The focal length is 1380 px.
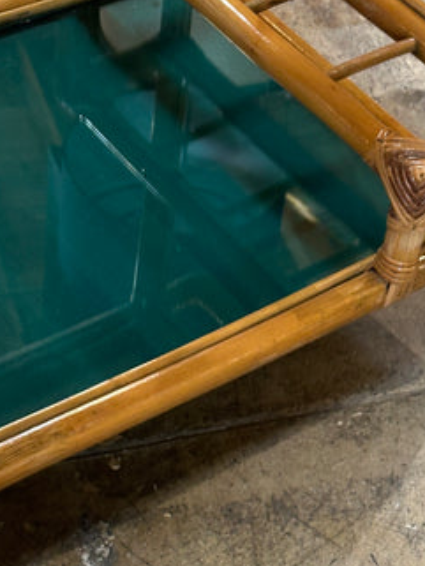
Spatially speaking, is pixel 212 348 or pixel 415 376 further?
pixel 415 376

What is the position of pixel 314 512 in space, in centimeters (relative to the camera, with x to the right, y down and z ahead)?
(11, 24, 147)

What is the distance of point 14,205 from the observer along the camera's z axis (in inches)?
62.2

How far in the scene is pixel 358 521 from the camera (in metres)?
1.47

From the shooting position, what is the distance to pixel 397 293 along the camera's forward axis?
147 cm

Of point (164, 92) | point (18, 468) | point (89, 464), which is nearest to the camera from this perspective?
point (18, 468)

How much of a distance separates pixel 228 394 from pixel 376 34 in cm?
77

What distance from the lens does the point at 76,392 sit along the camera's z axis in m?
1.39

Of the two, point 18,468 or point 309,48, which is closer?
point 18,468

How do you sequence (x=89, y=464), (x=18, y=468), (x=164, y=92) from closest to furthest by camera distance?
1. (x=18, y=468)
2. (x=89, y=464)
3. (x=164, y=92)

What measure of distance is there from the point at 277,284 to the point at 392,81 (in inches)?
24.0

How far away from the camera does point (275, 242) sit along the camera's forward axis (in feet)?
5.22

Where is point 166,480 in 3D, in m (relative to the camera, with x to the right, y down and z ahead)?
(-0.05, 0.21, 1.49)

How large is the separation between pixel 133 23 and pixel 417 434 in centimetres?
67

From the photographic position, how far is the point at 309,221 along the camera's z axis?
63.7 inches

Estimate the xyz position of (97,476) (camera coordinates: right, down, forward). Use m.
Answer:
(-0.12, 0.21, 1.48)

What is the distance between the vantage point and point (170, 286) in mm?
1520

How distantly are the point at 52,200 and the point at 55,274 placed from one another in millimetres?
118

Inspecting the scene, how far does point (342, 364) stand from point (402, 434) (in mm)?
120

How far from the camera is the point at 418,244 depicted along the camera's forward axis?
143 centimetres

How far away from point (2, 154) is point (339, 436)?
0.52 meters

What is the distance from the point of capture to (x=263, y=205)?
1643 mm

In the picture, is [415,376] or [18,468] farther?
[415,376]
